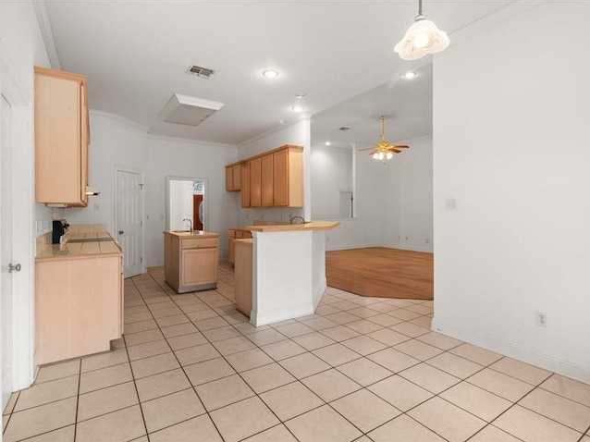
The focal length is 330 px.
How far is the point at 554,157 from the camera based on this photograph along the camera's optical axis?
2492 millimetres

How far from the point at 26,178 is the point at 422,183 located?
8.52 metres

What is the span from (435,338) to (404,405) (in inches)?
49.1

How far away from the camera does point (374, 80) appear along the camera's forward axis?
13.8 feet

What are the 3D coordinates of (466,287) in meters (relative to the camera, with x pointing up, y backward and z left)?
(-0.62, -3.07, -1.60)

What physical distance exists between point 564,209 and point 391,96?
3.46 metres

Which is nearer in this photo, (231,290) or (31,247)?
(31,247)

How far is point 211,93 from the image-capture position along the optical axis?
468 cm

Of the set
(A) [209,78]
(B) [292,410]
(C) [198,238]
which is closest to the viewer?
(B) [292,410]

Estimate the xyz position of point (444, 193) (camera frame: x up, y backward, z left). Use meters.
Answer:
(0.27, -3.24, -1.47)

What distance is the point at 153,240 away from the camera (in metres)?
7.12

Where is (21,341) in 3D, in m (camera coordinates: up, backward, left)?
(-0.84, -2.30, 1.91)

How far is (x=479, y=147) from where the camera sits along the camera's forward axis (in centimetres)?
295

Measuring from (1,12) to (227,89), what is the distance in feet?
9.62

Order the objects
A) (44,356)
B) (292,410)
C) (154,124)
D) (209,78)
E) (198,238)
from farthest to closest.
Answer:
(154,124), (198,238), (209,78), (44,356), (292,410)

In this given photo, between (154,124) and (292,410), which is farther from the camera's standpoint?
(154,124)

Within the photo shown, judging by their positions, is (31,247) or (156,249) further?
(156,249)

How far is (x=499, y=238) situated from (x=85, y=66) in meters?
4.68

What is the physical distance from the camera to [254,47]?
3.40 meters

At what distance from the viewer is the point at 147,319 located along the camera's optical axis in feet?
12.2

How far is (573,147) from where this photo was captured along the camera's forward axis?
2.39m

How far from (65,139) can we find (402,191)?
27.8ft

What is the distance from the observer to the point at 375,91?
5003 mm
